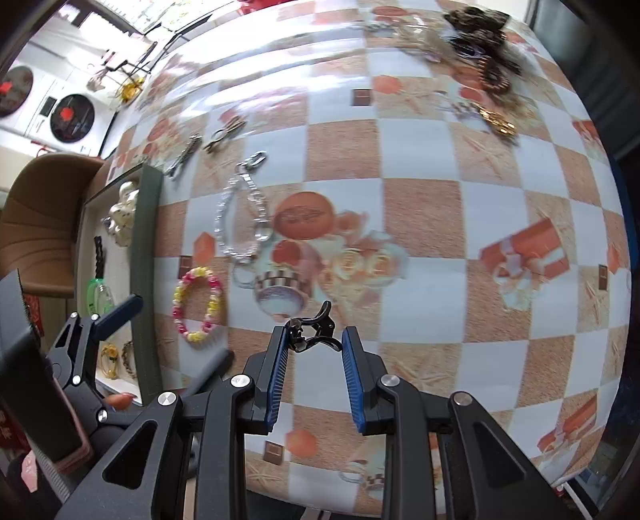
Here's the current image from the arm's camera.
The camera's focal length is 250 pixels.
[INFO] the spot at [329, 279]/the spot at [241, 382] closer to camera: The spot at [241, 382]
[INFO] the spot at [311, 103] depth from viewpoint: 0.206 m
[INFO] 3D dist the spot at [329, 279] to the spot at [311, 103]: 0.177 m
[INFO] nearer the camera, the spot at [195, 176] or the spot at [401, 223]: The spot at [401, 223]
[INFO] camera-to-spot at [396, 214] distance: 0.179 m
